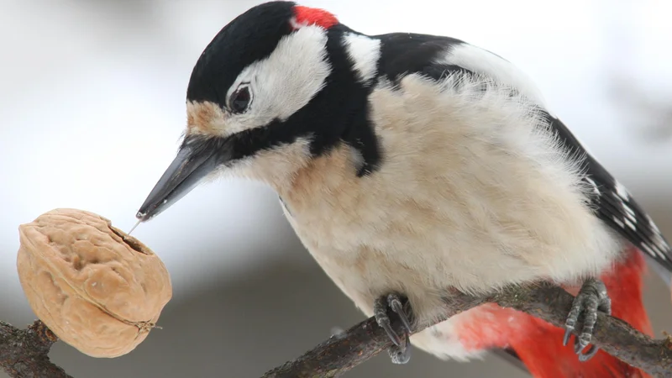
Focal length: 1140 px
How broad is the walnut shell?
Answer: ~2.9 cm
